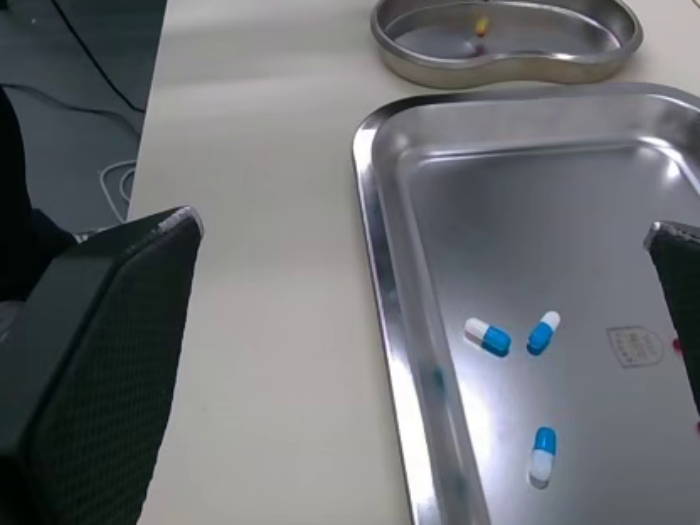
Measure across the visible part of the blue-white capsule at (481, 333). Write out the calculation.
True span ≈ 2.0 cm
Edge pixels: (466, 326), (508, 347)
Apparent span = √((508 - 466)² + (347 - 326)²) = 47 px
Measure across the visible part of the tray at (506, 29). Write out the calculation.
True span ≈ 17.2 cm
Edge pixels: (374, 35), (640, 24)
Apparent span = √((640 - 374)² + (35 - 24)²) = 266 px
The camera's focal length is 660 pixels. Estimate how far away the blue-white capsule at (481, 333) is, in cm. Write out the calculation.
Distance = focal length · true span / apparent span = 660 · 2.0 / 47 = 28.1 cm
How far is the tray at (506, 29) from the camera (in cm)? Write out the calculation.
Distance = focal length · true span / apparent span = 660 · 17.2 / 266 = 42.7 cm
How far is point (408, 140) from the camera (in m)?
0.353
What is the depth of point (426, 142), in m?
0.358
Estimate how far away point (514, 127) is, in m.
0.361
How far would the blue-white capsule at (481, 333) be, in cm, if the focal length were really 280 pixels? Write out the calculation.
Distance = focal length · true span / apparent span = 280 · 2.0 / 47 = 11.9 cm
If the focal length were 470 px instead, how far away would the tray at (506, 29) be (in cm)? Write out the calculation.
Distance = focal length · true span / apparent span = 470 · 17.2 / 266 = 30.4 cm
